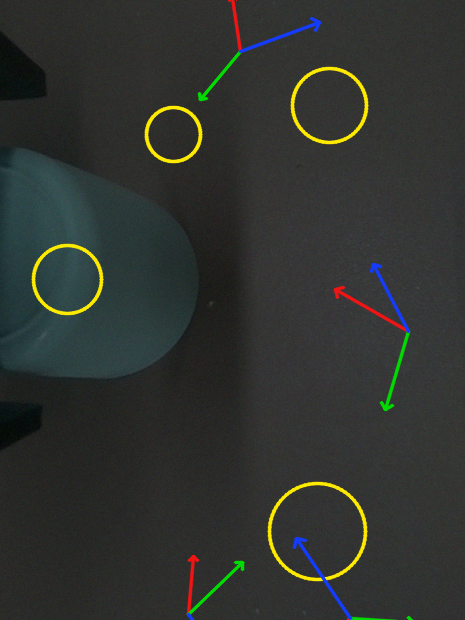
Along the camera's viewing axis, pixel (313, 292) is 19.4 cm out.
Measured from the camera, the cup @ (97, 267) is 12.3 cm away.
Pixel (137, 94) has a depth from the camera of 20.3 cm.
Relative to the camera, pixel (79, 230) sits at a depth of 11.9 cm.
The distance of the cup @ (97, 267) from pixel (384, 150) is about 12.3 cm.
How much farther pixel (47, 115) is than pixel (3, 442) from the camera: 8.3 cm.
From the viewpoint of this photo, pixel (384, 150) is 19.2 cm away.
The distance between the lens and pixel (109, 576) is 20.0 cm.
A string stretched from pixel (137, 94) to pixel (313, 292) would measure 10.6 cm.
